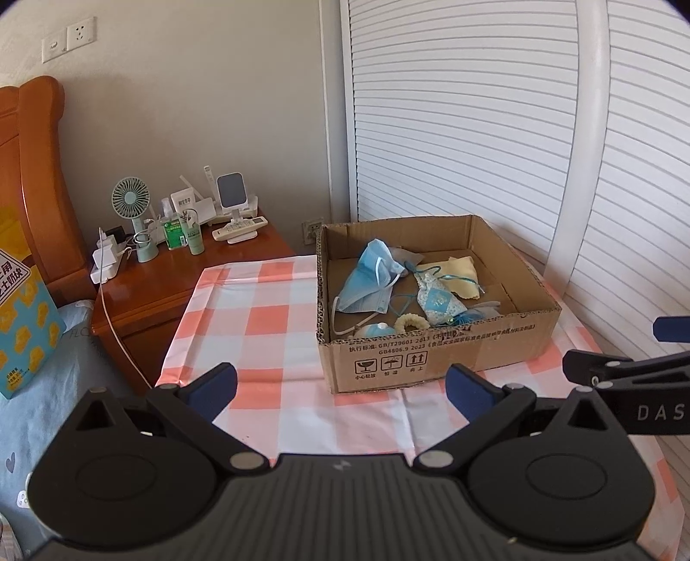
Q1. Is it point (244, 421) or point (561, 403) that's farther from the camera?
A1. point (244, 421)

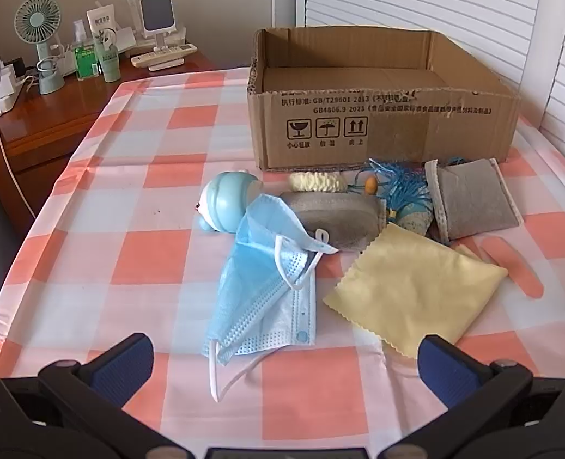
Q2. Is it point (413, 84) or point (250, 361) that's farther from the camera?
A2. point (413, 84)

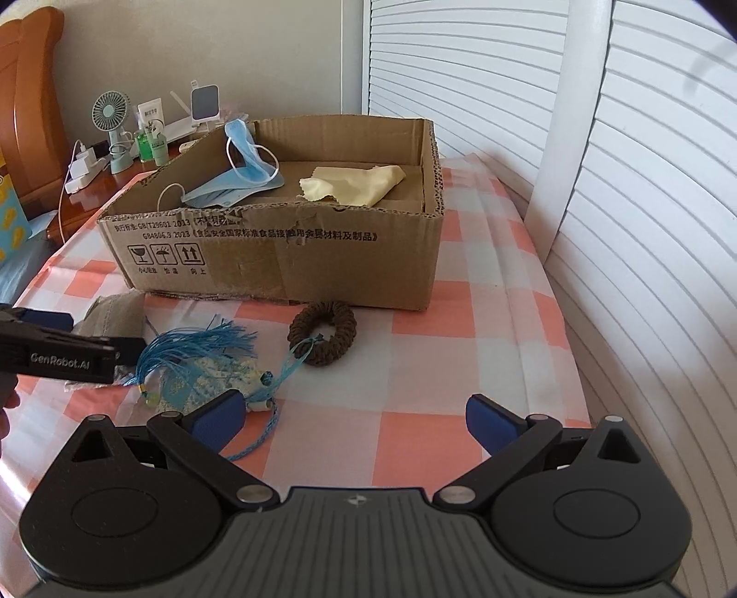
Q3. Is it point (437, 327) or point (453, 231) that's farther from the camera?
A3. point (453, 231)

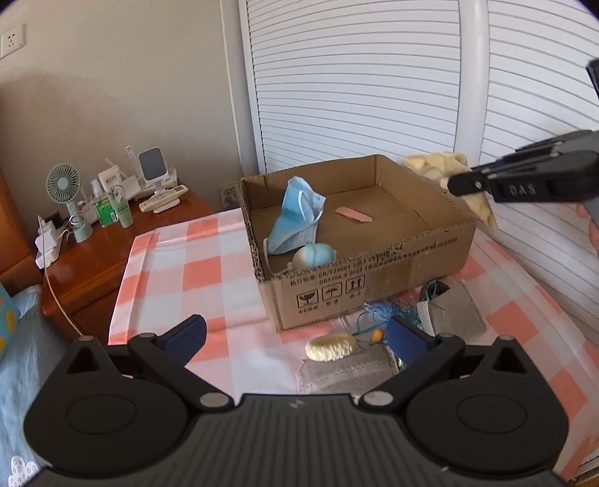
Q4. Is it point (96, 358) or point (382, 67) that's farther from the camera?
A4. point (382, 67)

